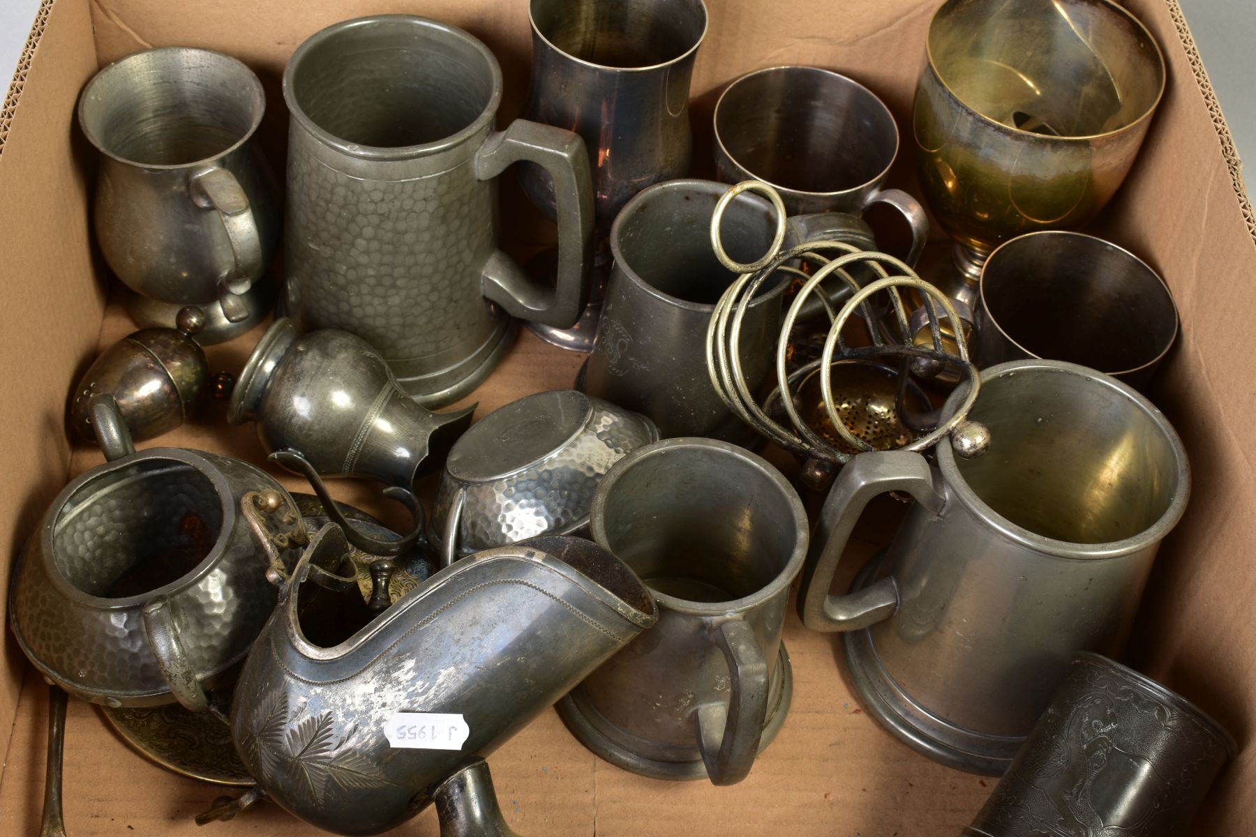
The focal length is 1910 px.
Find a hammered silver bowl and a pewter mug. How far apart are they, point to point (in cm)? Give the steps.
Hammered silver bowl: pixel (532, 471), depth ≈ 64.7 cm
Pewter mug: pixel (998, 556), depth ≈ 60.3 cm
Difference across the image ≈ 15.2 cm
Depth difference = 64.7 − 60.3 = 4.4 cm
Total distance = √(difference across the image² + depth difference²) = √(15.2² + 4.4²) = 15.8 cm
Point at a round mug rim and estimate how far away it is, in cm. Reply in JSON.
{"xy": [1045, 541], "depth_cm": 59.5}
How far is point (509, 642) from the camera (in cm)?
56.7
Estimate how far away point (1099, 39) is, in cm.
74.5
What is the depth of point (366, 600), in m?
0.637
